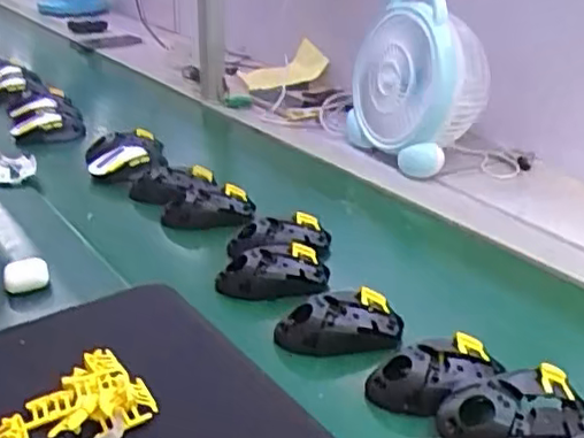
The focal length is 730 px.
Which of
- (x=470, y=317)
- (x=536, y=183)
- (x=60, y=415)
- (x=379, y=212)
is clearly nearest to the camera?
(x=60, y=415)

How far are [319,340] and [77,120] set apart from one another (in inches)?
27.80

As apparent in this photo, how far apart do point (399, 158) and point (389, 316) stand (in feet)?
1.50

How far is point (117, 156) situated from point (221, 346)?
468 millimetres

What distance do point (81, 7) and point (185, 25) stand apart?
18.97 inches

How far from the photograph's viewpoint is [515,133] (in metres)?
1.21

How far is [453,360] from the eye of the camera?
0.61m

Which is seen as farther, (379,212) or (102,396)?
(379,212)

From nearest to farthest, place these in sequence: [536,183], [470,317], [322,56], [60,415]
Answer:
[60,415] < [470,317] < [536,183] < [322,56]

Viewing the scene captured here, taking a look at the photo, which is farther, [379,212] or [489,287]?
[379,212]

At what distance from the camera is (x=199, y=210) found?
0.92 meters

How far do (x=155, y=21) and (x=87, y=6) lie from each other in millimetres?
329

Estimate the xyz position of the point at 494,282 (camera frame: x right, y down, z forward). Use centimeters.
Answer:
(24.1, 7.5, 87.5)

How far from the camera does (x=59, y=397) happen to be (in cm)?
57.1

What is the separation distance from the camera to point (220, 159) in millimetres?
1313

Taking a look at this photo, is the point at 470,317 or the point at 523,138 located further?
the point at 523,138

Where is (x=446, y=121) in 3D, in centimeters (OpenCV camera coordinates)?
(21.2, -13.4, 101.7)

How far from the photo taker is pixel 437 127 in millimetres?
1028

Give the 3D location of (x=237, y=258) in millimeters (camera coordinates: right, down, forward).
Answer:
(-58, 42, 780)

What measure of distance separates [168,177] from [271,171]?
0.694ft

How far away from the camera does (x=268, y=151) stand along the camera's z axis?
1.18 meters

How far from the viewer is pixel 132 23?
6.099ft

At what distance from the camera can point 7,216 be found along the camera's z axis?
0.94 meters
